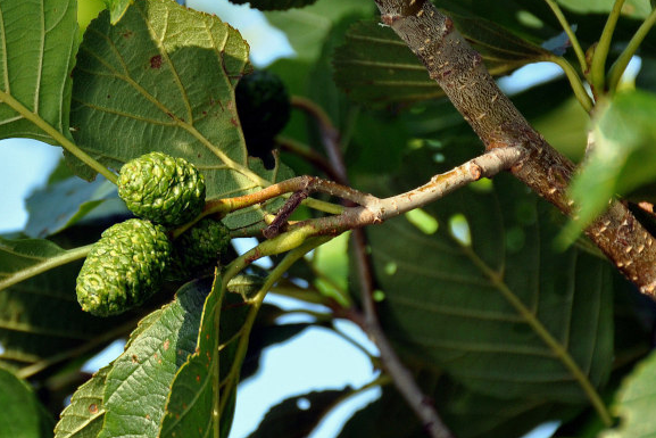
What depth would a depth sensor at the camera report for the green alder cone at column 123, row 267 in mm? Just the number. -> 189
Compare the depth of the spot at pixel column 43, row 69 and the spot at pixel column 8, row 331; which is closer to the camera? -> spot at pixel column 43, row 69
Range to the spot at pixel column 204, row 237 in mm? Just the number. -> 196
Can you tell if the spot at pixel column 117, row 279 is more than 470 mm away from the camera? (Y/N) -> N
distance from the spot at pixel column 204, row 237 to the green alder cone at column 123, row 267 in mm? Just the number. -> 14
